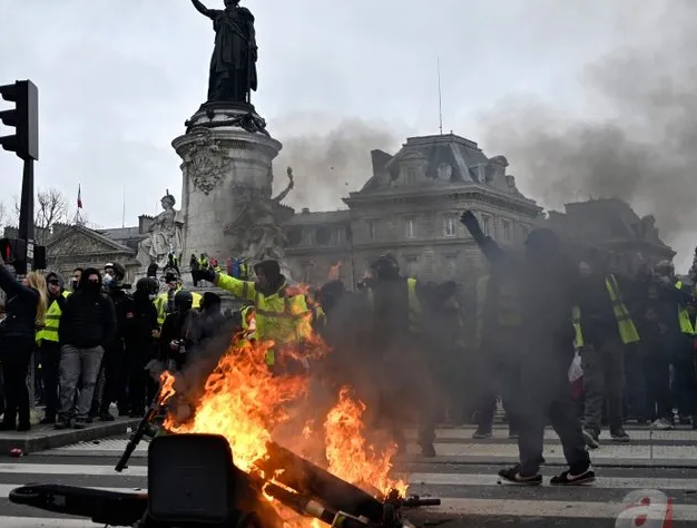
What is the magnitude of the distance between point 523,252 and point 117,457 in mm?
4572

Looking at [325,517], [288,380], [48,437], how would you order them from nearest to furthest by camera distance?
[325,517], [288,380], [48,437]

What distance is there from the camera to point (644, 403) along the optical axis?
9977 millimetres

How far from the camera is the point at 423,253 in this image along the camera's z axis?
1812 cm

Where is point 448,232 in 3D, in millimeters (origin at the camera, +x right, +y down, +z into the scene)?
(2669, -850, 21155)

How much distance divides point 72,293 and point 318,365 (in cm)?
520

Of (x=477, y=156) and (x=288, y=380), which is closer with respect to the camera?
(x=288, y=380)

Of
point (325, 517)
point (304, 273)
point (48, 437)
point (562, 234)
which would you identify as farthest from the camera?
point (304, 273)

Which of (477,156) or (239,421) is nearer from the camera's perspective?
(239,421)

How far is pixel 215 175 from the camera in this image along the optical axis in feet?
75.1

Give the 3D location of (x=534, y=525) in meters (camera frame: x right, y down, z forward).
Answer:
(1.13, 1.58, 4.78)

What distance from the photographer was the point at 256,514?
4316mm

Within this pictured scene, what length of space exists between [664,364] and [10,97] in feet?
30.3

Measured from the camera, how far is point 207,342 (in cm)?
594

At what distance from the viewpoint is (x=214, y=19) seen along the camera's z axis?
23.9m

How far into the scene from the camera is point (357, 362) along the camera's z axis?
555 centimetres

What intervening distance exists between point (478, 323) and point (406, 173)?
2806 centimetres

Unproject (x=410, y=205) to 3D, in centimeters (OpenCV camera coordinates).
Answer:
(213, -201, 2720)

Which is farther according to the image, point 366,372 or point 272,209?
point 272,209

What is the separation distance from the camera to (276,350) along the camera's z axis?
17.4ft

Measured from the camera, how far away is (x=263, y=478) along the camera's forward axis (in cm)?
436

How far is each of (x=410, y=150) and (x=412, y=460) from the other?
34.3m

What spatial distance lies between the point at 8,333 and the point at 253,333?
3.79 meters
